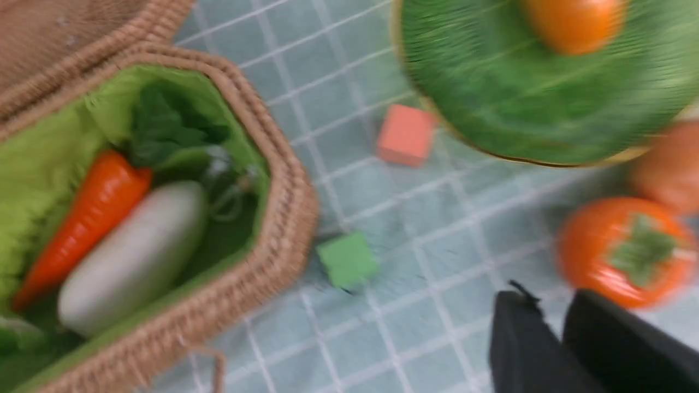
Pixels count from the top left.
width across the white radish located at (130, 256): 5.5 cm
